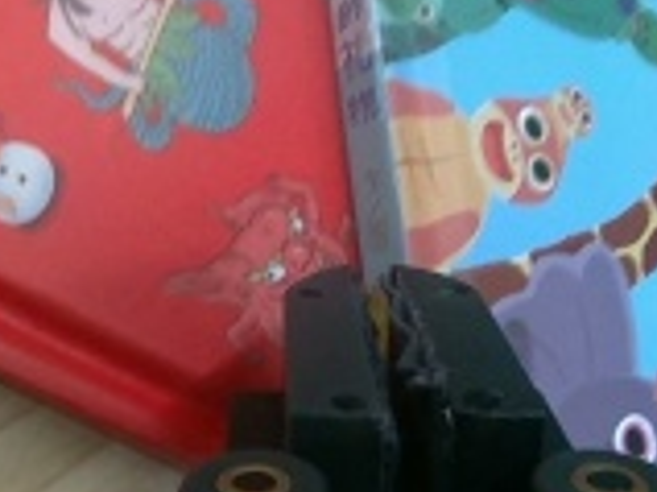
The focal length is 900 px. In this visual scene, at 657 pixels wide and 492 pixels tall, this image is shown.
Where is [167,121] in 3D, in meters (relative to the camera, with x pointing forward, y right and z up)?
(0.114, -0.020, 0.015)

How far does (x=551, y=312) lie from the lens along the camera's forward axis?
12.8 centimetres

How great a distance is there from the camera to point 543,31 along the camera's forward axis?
0.140 m

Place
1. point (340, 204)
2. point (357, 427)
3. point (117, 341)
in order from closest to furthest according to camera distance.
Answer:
point (357, 427) < point (117, 341) < point (340, 204)

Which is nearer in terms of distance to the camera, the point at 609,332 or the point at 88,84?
the point at 88,84

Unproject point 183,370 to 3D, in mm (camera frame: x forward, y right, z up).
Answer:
(108, -18, -15)

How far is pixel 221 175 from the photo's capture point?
116 millimetres

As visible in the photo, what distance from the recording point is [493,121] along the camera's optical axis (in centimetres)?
13.0

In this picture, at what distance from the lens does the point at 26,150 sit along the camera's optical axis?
4.09 inches

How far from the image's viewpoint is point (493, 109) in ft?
0.429

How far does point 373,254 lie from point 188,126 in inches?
1.17

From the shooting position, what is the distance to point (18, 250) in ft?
0.330

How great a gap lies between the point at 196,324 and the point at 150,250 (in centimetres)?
1.1

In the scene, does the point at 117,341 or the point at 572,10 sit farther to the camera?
the point at 572,10

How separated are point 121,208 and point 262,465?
0.154ft

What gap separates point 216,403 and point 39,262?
1.08 inches

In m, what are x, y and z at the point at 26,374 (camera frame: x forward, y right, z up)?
(0.099, -0.034, -0.014)

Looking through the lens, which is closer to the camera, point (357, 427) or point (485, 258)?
point (357, 427)

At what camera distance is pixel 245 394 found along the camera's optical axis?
9.0 cm

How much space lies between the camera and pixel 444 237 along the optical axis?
0.121m

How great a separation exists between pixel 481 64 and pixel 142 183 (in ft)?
0.172

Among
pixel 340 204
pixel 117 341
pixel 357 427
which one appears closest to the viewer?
pixel 357 427
